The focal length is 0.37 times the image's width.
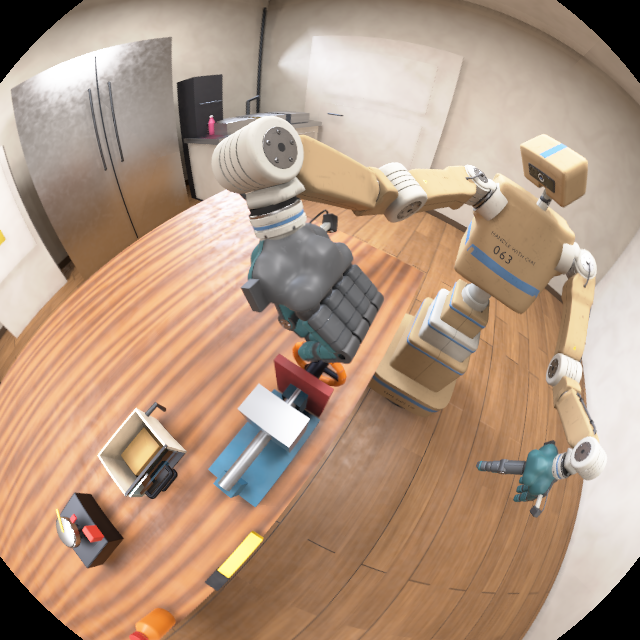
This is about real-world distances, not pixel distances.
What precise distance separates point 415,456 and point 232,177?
143.2 cm

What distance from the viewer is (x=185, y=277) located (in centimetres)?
64.7

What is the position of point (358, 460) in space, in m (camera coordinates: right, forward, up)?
(0.201, 1.095, -0.734)

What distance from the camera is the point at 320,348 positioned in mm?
277

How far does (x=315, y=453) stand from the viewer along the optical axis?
418mm

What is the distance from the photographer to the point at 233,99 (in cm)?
236.5

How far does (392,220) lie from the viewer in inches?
17.11

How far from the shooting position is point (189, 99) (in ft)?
4.647

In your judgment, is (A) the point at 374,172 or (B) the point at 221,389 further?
(B) the point at 221,389

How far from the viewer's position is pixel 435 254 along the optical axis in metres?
2.261

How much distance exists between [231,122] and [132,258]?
1968 millimetres

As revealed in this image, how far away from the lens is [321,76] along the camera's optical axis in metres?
2.052

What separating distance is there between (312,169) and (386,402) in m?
1.316

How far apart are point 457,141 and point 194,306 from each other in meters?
3.191

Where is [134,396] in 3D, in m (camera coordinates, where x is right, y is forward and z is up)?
(-0.432, 0.421, -0.178)

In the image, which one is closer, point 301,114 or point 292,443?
point 292,443

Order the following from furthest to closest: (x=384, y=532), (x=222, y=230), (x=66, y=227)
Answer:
(x=66, y=227) > (x=384, y=532) > (x=222, y=230)

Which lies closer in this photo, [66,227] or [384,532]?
[384,532]

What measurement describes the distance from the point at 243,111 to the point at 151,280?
3.863 metres

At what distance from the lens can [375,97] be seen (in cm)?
201.3

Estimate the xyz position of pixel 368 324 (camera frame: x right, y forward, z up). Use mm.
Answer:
(58, 282, -5)

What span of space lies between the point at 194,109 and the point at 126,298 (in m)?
2.326

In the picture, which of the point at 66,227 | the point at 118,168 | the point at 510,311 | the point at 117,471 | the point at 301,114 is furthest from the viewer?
the point at 301,114
